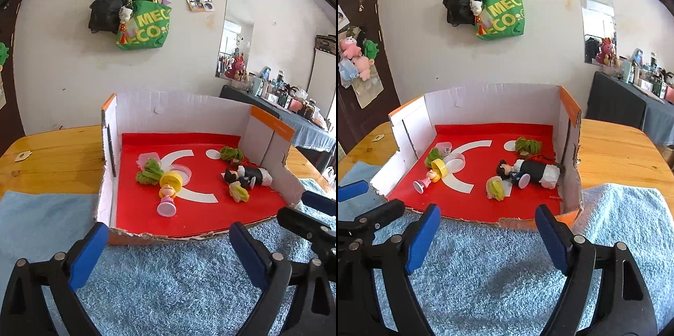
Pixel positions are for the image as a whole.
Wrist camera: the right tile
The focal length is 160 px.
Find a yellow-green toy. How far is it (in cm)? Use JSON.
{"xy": [495, 188], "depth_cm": 20.1}
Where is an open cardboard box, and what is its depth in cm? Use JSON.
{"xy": [492, 100], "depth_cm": 28.7}
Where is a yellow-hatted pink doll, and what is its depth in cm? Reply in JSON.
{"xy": [432, 175], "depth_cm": 23.6}
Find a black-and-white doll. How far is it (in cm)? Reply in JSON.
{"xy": [529, 171], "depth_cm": 21.1}
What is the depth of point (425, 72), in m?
1.193
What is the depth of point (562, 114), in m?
0.235
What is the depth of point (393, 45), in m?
1.011
